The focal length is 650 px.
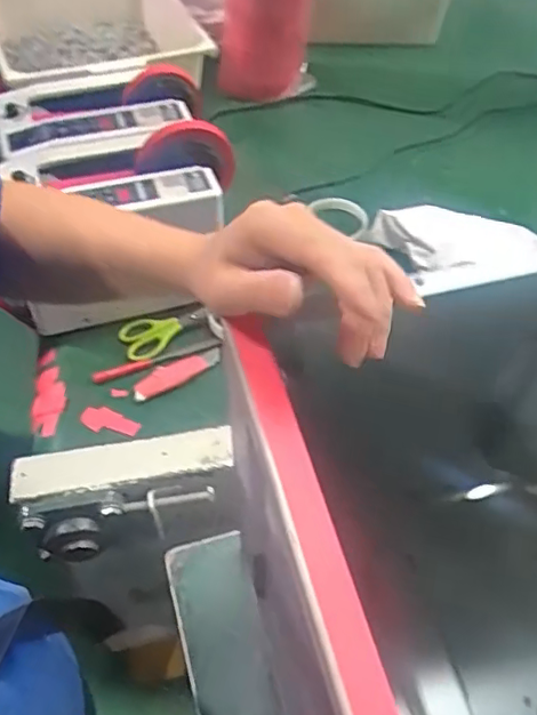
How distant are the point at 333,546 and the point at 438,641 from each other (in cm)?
32.7

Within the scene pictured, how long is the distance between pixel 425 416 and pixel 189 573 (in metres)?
0.25

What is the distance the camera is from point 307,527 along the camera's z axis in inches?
10.35

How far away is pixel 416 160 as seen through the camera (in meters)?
1.00

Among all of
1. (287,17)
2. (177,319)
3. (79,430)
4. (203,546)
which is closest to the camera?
(203,546)

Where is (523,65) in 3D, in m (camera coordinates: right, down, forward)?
(0.425, -0.486, 1.081)

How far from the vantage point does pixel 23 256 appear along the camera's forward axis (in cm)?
39.4

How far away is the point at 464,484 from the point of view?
22.80 inches

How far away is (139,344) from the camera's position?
0.71 metres

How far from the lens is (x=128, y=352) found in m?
0.70

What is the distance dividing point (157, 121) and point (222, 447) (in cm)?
37.9

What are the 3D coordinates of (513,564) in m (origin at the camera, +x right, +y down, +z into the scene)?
(0.230, 0.194, 0.606)

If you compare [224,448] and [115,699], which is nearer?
[224,448]

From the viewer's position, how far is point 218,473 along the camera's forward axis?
61.3 cm

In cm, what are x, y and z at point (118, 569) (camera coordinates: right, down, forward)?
(-16.7, 23.5, 72.9)

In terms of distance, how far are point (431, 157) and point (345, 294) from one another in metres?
0.82

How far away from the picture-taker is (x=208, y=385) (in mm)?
673

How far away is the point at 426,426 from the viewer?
0.50 meters

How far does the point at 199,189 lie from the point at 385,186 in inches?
19.17

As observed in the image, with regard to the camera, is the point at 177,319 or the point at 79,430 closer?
the point at 79,430

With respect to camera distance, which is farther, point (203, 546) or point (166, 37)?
point (166, 37)

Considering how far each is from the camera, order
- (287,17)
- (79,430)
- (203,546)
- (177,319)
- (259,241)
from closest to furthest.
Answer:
(259,241) → (203,546) → (79,430) → (177,319) → (287,17)

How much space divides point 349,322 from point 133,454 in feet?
1.27
